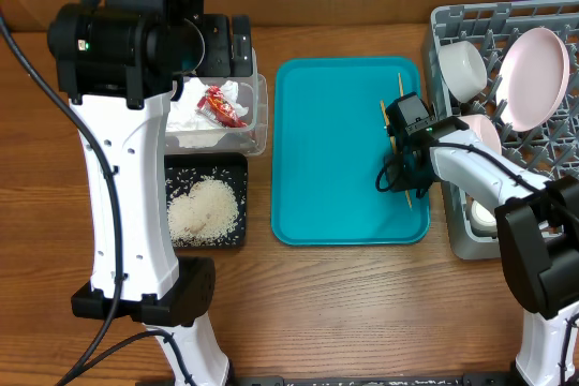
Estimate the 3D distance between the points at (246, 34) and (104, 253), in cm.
28.1
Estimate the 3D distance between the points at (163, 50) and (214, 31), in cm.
16.4
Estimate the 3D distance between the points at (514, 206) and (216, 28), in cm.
36.7
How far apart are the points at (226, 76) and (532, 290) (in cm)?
39.6
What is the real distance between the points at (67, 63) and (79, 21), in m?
0.032
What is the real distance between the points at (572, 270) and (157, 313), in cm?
40.5
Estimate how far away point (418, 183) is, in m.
0.855
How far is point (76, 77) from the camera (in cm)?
36.5
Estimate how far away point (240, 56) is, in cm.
55.5
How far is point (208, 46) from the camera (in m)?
0.530
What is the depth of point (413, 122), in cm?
74.3
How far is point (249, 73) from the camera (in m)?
0.561
